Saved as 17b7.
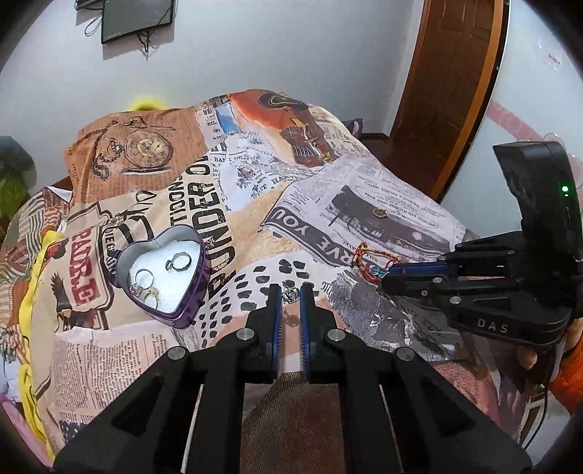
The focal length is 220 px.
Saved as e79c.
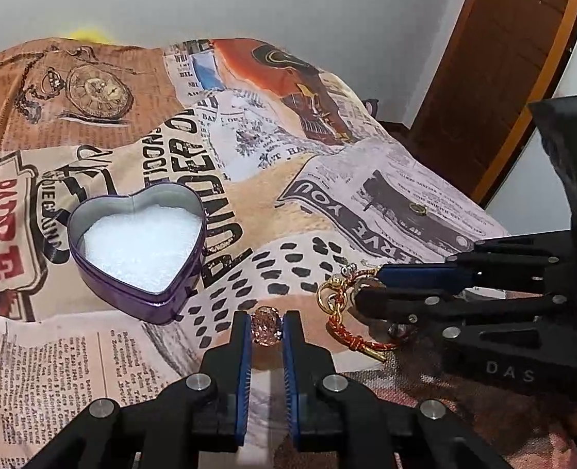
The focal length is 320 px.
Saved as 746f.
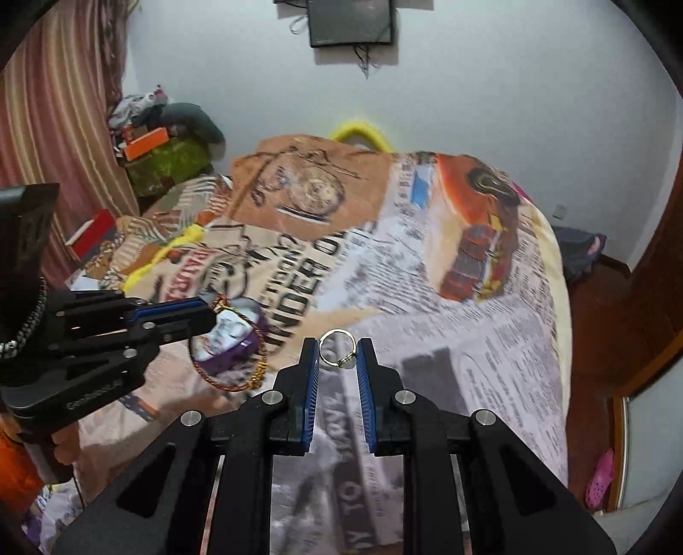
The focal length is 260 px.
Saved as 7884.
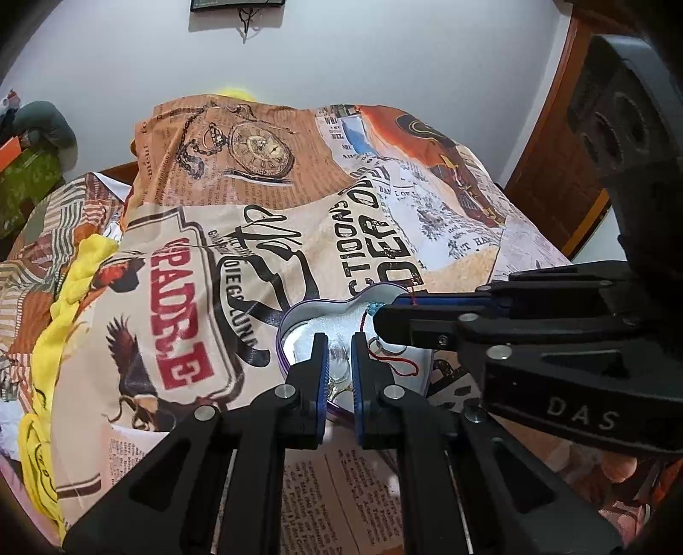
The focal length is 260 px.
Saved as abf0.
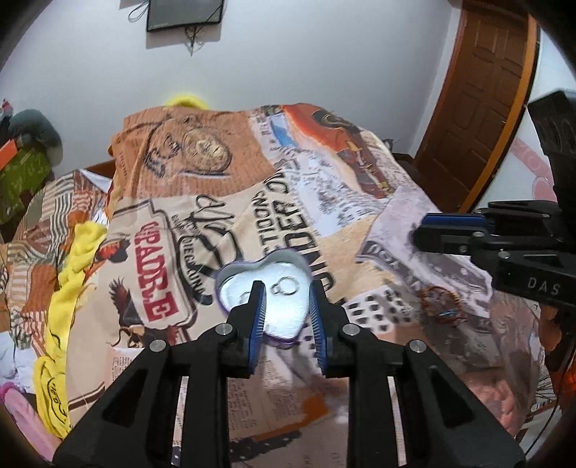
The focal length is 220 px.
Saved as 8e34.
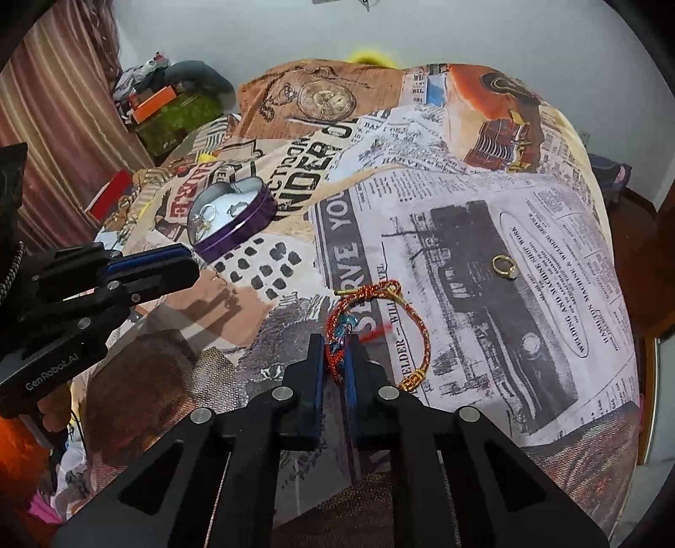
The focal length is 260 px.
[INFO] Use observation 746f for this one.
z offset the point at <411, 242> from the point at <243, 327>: 4.3 inches
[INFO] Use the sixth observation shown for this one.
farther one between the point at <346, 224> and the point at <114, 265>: the point at <346, 224>
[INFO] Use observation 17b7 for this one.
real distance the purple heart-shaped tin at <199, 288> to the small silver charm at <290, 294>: 3.5 inches
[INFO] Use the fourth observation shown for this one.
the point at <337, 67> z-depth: 38.4 inches
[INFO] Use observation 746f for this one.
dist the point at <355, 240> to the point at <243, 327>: 8.5 inches
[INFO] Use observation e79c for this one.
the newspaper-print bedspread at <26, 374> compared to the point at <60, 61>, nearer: the newspaper-print bedspread at <26, 374>
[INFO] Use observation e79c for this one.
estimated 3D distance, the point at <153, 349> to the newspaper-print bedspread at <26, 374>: 3.4 inches
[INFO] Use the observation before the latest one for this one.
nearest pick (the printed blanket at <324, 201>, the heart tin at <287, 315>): the heart tin
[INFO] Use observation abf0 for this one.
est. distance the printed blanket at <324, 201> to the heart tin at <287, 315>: 7.9 inches
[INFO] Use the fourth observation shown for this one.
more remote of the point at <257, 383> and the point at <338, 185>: the point at <338, 185>
